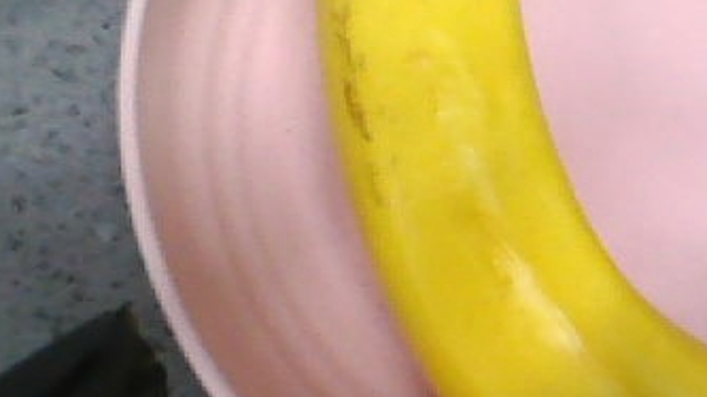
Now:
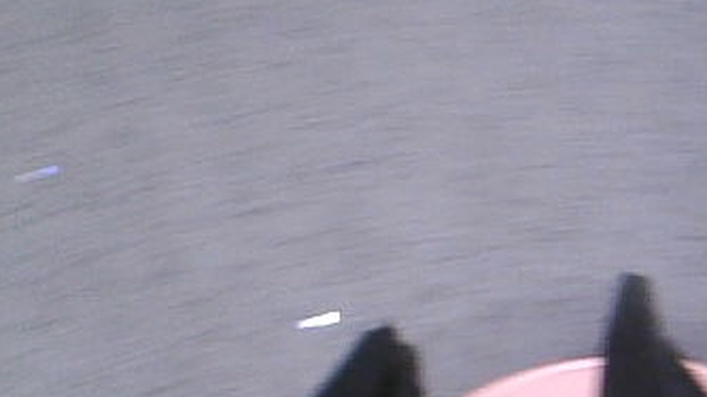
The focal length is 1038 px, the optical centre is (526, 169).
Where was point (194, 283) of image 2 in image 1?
out of view
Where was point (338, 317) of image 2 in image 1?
out of view
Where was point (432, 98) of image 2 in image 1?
out of view
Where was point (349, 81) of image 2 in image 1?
out of view
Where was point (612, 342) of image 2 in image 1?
on the gripper
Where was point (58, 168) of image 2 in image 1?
out of view
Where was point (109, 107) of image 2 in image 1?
out of view
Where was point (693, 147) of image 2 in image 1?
out of view
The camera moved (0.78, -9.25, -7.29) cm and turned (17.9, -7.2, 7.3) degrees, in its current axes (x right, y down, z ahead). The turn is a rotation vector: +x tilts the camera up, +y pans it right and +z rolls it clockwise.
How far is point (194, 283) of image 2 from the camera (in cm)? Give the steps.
In image 1: out of view, so can't triangulate
Depth by eye ≈ 36.0 cm
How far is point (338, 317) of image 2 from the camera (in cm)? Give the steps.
In image 1: out of view, so can't triangulate
Depth by eye ≈ 35.6 cm
